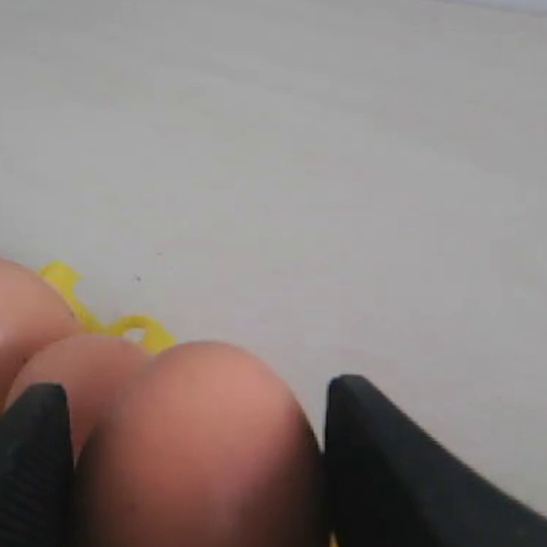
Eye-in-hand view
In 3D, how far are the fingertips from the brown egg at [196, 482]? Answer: approx. 2.3 centimetres
